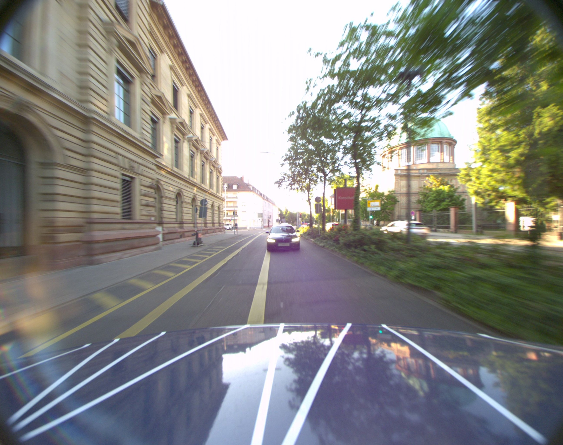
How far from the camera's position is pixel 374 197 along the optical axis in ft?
118

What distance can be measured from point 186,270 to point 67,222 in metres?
4.29

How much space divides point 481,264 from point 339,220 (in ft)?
187

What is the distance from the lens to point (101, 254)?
778 cm

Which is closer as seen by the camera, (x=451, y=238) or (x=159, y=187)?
(x=159, y=187)

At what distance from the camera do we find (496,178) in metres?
14.3

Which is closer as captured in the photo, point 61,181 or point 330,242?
point 61,181

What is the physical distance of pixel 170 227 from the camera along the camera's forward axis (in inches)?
599

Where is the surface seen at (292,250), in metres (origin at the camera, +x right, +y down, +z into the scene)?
(0.59, 1.55, 11.80)

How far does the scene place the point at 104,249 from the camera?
791 centimetres

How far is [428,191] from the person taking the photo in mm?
34058

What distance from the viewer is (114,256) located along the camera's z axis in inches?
335

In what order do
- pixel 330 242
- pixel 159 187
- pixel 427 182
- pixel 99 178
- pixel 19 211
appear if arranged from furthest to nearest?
pixel 427 182 > pixel 159 187 > pixel 330 242 > pixel 99 178 > pixel 19 211

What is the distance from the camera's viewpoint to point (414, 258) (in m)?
5.60

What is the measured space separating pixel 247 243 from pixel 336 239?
29.7 feet

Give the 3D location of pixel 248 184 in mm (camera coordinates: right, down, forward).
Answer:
(-10546, -12616, 61440)

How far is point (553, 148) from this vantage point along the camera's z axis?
45.6 feet

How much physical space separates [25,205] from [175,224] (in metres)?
9.60

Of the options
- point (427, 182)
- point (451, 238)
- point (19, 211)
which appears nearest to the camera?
point (19, 211)

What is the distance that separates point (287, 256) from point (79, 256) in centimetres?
819

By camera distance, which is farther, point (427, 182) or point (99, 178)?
point (427, 182)

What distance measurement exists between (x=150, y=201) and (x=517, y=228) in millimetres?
28879

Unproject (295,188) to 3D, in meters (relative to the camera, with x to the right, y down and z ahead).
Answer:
(1.33, -3.80, 20.83)
